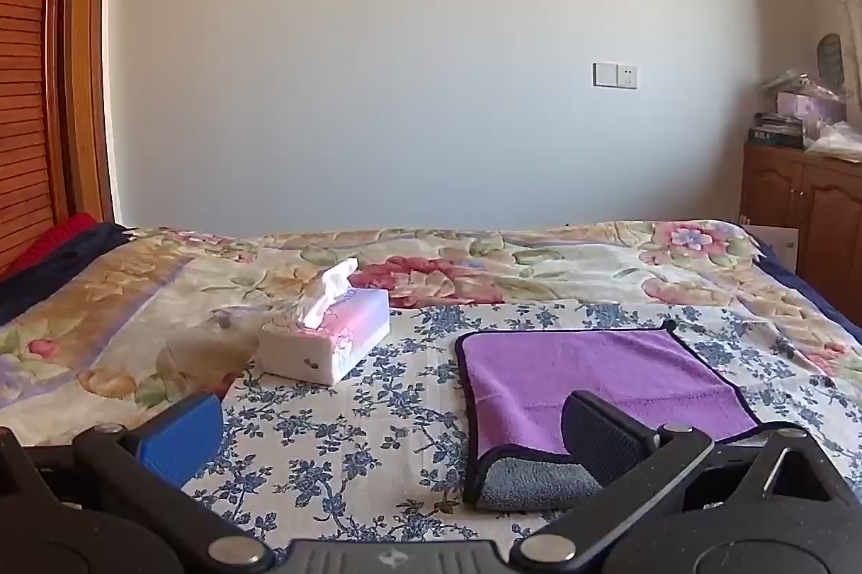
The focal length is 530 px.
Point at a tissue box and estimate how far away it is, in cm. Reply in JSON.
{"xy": [327, 339], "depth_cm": 46.4}
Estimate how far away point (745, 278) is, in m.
0.769
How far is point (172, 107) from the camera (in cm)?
161.8
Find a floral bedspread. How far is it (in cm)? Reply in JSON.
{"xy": [320, 434], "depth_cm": 39.6}
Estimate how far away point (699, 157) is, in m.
1.573
